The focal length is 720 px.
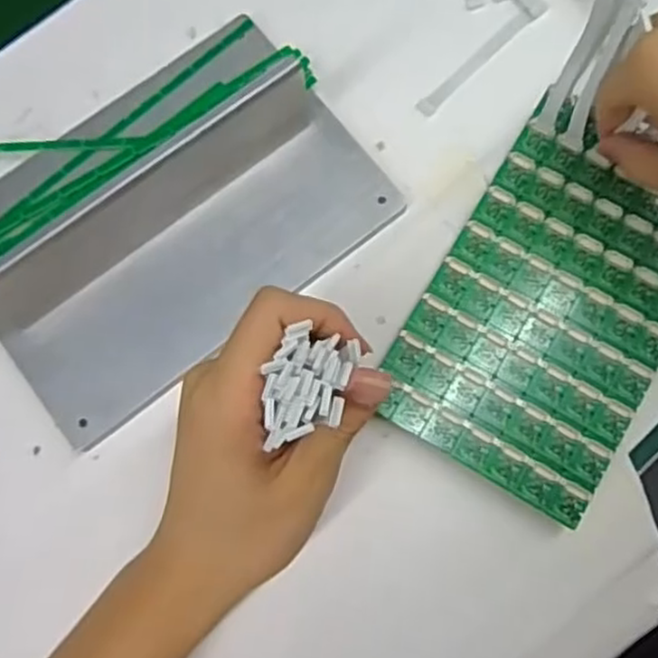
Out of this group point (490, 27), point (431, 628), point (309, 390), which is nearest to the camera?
point (309, 390)

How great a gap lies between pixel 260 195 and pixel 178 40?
110mm

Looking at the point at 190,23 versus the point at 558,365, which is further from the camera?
the point at 190,23

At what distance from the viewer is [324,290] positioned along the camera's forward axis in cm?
35.8

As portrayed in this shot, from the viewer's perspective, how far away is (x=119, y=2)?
1.277ft

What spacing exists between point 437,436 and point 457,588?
7.1 cm

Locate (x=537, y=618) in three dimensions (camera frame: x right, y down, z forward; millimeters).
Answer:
(97, 135, 334)

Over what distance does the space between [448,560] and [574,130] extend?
0.706 feet

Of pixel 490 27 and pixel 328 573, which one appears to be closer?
pixel 328 573

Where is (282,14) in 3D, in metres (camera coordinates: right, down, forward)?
(-0.025, -0.172, 0.391)

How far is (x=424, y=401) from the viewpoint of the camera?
333 millimetres

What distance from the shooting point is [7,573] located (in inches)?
13.07

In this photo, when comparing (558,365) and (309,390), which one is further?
(558,365)

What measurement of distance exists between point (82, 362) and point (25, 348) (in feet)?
0.098

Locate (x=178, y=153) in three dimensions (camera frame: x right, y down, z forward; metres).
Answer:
(-0.066, -0.077, 0.315)

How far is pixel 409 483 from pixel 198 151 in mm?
182

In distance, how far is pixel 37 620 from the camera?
1.082 ft

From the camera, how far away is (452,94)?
0.384m

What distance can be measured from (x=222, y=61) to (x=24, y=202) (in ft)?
0.411

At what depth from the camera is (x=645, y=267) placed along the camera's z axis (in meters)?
0.344

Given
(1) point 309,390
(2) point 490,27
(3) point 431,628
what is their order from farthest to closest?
(2) point 490,27 → (3) point 431,628 → (1) point 309,390

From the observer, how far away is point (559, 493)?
322 millimetres

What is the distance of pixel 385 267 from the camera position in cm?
36.4
